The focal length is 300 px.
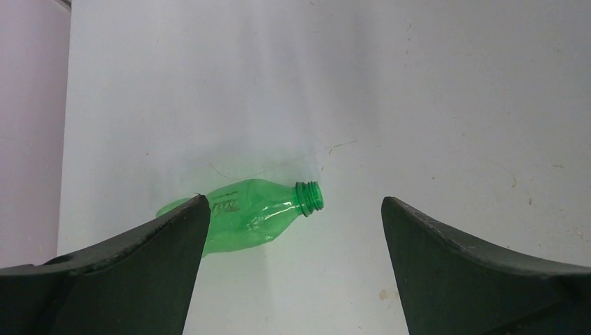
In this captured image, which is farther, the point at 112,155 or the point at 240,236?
the point at 112,155

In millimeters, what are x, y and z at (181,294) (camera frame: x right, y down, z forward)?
(-49, 54, 127)

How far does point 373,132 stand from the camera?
0.297 m

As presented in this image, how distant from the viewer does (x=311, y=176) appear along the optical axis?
0.304 metres

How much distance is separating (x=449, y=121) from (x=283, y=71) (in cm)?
18.4

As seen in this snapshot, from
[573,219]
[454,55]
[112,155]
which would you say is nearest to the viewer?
[573,219]

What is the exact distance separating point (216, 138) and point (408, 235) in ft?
0.904

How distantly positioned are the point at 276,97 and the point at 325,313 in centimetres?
22.7

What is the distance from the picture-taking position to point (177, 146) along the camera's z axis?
36.0 cm

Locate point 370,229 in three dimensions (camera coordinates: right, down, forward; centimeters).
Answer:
(6.7, 5.7, 27.6)

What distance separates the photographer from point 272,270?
0.293m

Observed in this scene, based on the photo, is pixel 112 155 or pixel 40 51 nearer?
pixel 112 155

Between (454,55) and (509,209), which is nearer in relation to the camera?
(509,209)

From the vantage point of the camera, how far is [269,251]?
0.298 meters

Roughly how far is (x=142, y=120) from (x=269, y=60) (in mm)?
183

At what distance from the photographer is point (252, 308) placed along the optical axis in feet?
0.949

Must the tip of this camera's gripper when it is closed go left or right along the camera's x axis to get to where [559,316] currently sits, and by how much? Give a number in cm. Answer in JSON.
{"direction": "right", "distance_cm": 5.0}

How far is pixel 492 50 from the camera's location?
0.283 meters

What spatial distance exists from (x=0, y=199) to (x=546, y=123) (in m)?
0.601

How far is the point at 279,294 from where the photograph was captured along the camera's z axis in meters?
0.286

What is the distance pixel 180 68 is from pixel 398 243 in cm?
36.6

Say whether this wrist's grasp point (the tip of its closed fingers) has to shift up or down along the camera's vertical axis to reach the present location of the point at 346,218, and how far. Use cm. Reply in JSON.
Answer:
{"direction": "down", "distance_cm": 3.0}

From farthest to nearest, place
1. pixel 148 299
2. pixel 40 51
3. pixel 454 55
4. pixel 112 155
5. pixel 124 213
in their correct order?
pixel 40 51 → pixel 112 155 → pixel 124 213 → pixel 454 55 → pixel 148 299

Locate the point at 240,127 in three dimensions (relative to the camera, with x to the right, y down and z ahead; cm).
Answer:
(-6.5, -4.7, 34.2)

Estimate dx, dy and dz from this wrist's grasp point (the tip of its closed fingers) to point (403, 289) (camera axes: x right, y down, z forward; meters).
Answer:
(0.046, 0.032, -0.028)

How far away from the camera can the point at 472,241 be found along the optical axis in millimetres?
92

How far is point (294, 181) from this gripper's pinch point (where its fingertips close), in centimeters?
15.9
